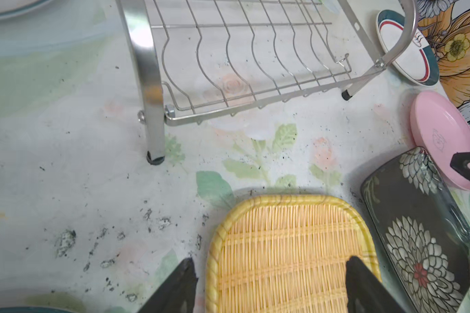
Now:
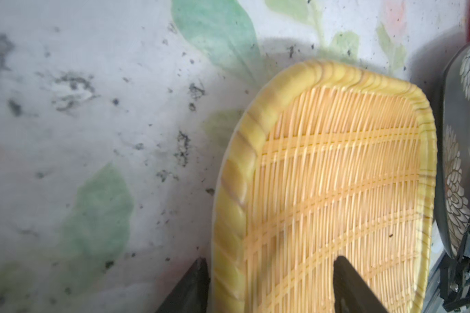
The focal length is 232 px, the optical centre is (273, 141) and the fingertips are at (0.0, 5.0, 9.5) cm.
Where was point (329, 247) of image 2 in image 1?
[287, 304]
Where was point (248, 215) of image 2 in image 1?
[220, 267]
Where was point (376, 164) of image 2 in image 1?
[319, 248]
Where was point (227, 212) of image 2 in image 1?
[211, 262]
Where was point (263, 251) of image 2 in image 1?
[232, 290]
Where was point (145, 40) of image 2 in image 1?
[187, 201]
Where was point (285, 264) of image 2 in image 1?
[249, 304]
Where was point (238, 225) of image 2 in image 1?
[215, 268]
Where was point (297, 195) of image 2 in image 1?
[254, 264]
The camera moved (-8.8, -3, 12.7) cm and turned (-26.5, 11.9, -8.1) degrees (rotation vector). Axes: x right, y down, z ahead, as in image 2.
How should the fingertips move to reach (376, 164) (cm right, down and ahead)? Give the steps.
In image 1: (319, 248)
Lens distortion: small
Without the rotation = (319, 248) rotated by (26.5, -11.9, 8.1) degrees = (261, 135)
Parallax in x = 261 − 376 = -115 px
Pixels from centre = 261 − 273 = -12 px
Depth = (focal length × move right − pixels from centre × move ahead) / parallax = (232 × (-8.8) − (-12) × 12.7) / (-115) = (-2041.6 − (-152.4)) / (-115) = -1889.2 / (-115) = 16.4 cm
Right of the camera = (x − centre x) × depth / focal length = (376 − 273) × 16.4 / 232 = 7.3 cm
Down from the camera = (y − centre y) × depth / focal length = (164 − 141) × 16.4 / 232 = 1.6 cm
Offset = (right, down, depth) − fingertips = (7.3, 1.6, 16.4) − (0.0, 5.0, 9.5) = (7.3, -3.4, 6.9) cm
Between the fingers? no
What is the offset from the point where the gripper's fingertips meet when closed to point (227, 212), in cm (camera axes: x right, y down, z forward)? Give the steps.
In image 1: (211, 262)
Lens distortion: small, but non-square pixels can throw off triangulation
Depth by eye ≈ 7.6 cm
Right of the camera = (x − centre x) × depth / focal length = (227 − 273) × 7.6 / 232 = -1.5 cm
Down from the camera = (y − centre y) × depth / focal length = (212 − 141) × 7.6 / 232 = 2.3 cm
Offset = (right, down, depth) − fingertips = (-1.5, 2.3, 7.6) − (0.0, 5.0, 9.5) = (-1.5, -2.7, -1.9) cm
Between the fingers? no
